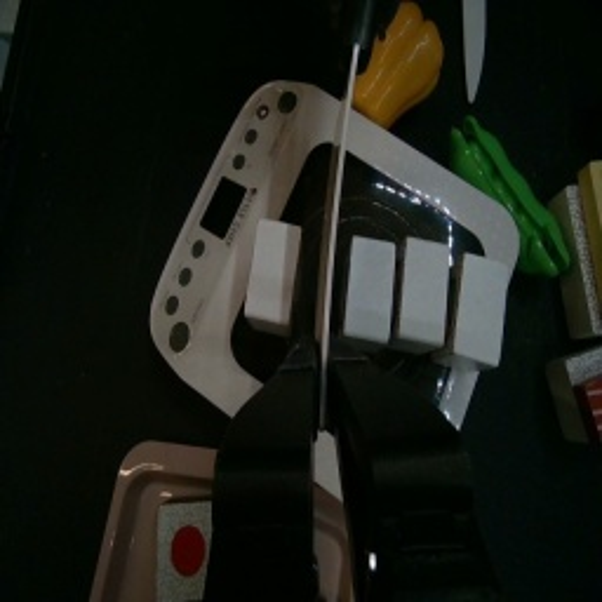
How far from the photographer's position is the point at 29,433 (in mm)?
233

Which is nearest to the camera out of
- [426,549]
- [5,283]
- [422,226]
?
[426,549]

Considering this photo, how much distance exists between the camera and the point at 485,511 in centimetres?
22.0

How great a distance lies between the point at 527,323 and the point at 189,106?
10.15 inches

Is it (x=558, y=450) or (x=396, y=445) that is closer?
(x=396, y=445)

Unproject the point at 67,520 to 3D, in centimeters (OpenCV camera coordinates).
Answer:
(-14.5, 10.2, 22.5)

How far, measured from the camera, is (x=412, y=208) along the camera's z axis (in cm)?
20.2

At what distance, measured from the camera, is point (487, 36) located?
268 mm

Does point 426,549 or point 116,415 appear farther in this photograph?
point 116,415

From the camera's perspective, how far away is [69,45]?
0.895 feet

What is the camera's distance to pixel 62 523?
225mm

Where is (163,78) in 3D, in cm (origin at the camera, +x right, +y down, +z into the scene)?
(-10.4, -12.2, 27.2)

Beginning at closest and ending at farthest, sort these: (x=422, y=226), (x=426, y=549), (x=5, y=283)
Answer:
1. (x=426, y=549)
2. (x=422, y=226)
3. (x=5, y=283)

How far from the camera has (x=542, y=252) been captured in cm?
21.2

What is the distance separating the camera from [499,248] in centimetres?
20.1

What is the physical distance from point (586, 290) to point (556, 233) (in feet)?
0.10

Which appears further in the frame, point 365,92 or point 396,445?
point 365,92

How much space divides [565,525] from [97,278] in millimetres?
317

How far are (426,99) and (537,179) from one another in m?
0.09

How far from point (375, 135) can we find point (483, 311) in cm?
9.2

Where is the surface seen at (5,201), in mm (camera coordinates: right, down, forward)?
(-209, -52, 256)

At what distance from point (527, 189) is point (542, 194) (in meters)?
0.04

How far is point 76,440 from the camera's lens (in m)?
0.23
